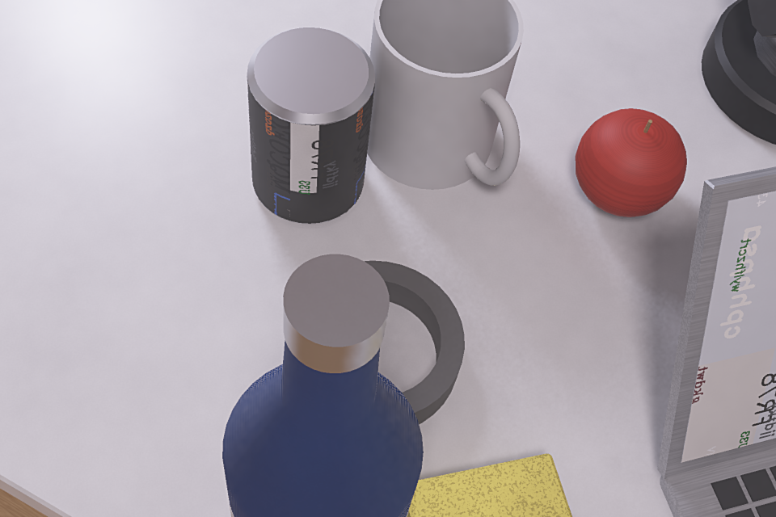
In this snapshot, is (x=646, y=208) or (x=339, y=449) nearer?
(x=339, y=449)

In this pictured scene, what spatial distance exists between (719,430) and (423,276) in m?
0.191

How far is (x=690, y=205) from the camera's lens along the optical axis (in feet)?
2.262

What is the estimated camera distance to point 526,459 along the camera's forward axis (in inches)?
21.86

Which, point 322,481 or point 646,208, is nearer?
point 322,481

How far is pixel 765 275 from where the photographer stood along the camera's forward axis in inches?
19.87

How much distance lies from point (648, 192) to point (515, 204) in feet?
0.295

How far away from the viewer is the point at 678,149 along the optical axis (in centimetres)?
63.8

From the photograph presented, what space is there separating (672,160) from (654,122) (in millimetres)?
28

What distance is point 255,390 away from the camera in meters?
0.368

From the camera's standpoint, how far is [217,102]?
701 millimetres

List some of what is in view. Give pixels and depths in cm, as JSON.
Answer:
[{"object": "mug", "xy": [440, 108], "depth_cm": 60.6}]

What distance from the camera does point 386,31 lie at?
64.8cm

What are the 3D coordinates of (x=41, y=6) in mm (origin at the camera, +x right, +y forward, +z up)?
(-252, 734, 184)

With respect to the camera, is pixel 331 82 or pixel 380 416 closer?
pixel 380 416

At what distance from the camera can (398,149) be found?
0.651 metres

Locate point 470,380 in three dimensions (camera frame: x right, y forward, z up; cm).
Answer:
(5.0, 60.6, -7.4)

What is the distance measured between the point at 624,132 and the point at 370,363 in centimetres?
38.5
